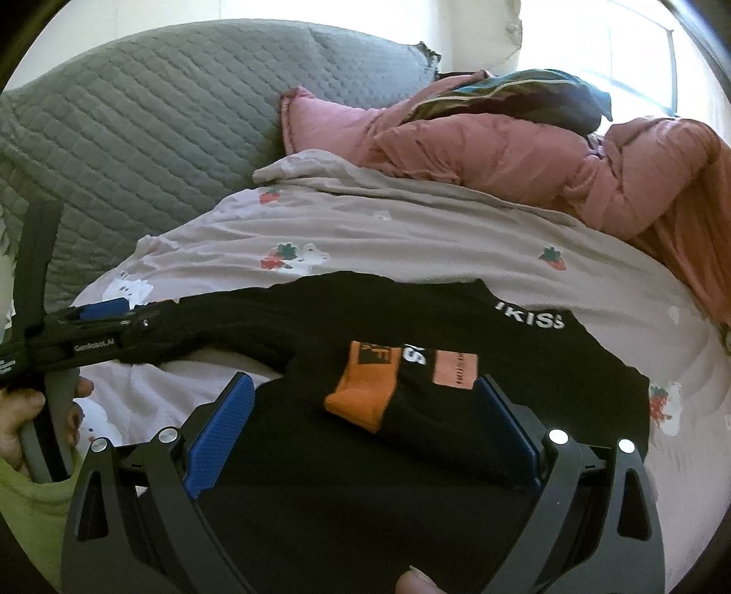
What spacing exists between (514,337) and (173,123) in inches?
30.92

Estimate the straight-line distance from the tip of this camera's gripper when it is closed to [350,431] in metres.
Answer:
0.104

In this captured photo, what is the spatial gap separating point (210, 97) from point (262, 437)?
2.500ft

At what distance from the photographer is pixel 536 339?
0.265 metres

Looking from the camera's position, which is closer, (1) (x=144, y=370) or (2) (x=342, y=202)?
(1) (x=144, y=370)

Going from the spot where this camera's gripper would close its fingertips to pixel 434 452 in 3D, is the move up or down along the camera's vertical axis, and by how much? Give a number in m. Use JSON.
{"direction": "down", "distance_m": 0.074}

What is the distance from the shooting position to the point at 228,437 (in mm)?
86

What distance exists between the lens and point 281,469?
6.71 inches

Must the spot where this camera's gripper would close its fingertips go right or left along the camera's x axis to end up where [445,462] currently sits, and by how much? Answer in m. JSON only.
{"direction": "right", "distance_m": 0.059}

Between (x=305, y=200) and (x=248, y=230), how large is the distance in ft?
0.502

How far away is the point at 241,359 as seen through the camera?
25.9 centimetres

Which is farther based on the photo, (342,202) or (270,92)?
(270,92)

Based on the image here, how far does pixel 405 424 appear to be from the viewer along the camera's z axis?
0.637ft

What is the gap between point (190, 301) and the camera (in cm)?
33.7

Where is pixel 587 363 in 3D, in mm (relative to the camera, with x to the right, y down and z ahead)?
(251, 70, 233)

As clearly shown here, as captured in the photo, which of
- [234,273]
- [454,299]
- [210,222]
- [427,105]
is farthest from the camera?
[427,105]

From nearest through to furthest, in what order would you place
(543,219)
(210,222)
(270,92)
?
(543,219)
(210,222)
(270,92)

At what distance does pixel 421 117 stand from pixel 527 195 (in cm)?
30.2

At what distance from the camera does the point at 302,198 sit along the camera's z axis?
569 millimetres

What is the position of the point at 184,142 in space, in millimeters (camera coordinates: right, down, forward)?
(-430, -379, 492)

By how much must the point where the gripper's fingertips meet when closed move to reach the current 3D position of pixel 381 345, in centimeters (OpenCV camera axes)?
(1.7, 0.8, 14.3)

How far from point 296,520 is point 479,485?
0.132 m

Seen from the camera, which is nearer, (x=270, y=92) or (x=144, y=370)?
(x=144, y=370)

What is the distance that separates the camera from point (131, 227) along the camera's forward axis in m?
0.451

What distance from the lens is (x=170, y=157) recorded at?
478mm

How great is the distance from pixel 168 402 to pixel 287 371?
0.415 ft

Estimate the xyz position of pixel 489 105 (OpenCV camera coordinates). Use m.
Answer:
(0.281, -0.433, 0.466)
